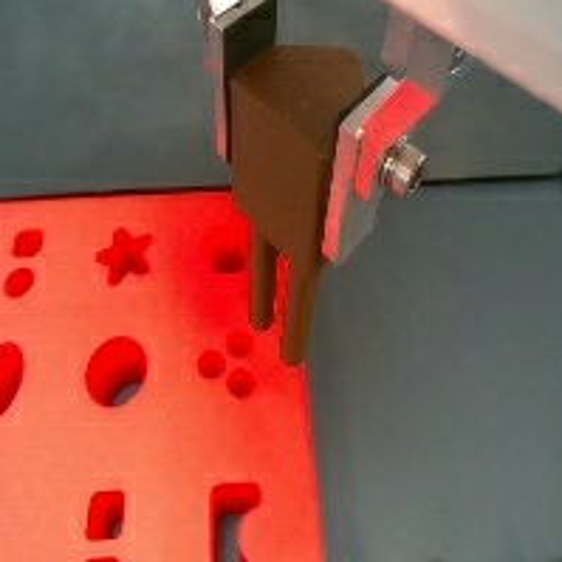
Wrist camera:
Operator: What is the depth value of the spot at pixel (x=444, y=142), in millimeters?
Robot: I'd estimate 403 millimeters.
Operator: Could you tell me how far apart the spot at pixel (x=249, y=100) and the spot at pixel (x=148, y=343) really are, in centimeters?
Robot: Estimated: 17.5 centimeters.
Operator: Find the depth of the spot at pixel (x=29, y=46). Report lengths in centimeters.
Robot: Roughly 35.1 centimeters.
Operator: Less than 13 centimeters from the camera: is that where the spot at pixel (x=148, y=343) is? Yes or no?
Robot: No.
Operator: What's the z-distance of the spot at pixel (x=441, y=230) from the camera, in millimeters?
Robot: Roughly 395 millimeters.
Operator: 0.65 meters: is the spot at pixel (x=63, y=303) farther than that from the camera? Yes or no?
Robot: No.
